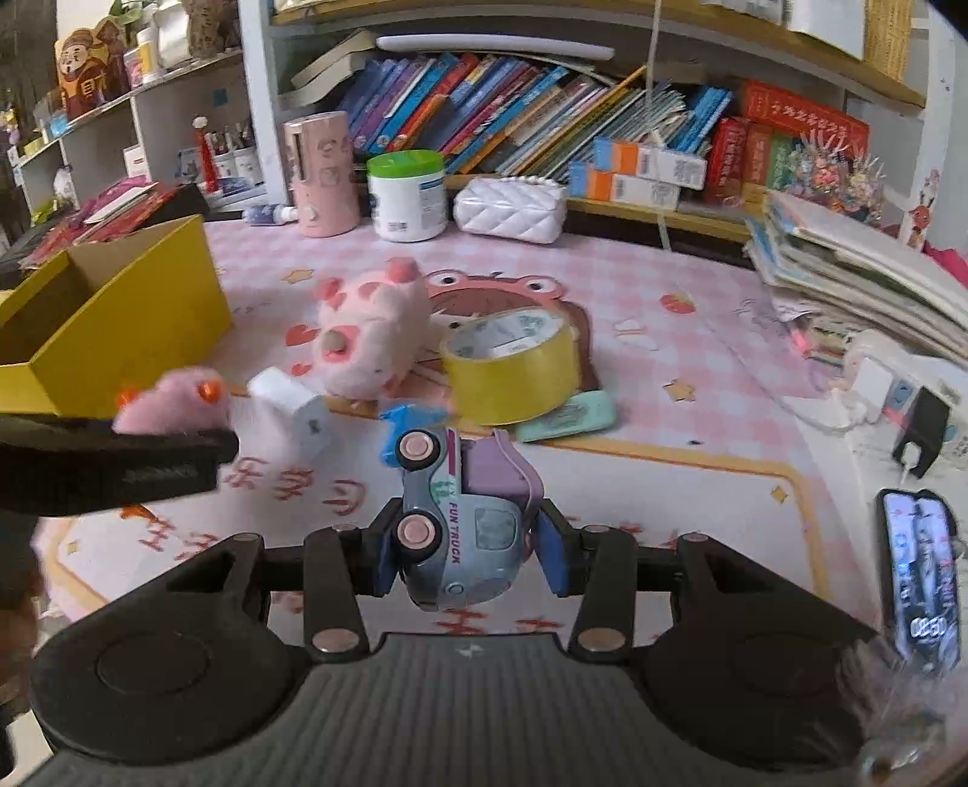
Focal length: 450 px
the yellow tape roll aperture needed: 8.5 centimeters
closer one (the pink dispenser, the pink plush pig): the pink plush pig
camera range to the white charger: 25.9 centimeters
the mint card or the white quilted pouch in front: the mint card
